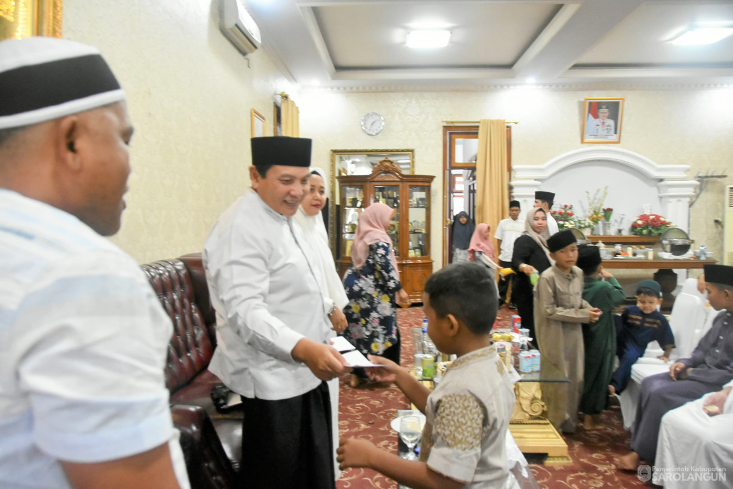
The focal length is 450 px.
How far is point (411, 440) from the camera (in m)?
1.842
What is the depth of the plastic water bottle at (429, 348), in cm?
274.0
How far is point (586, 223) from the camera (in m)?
6.918
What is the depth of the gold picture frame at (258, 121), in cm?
493.0
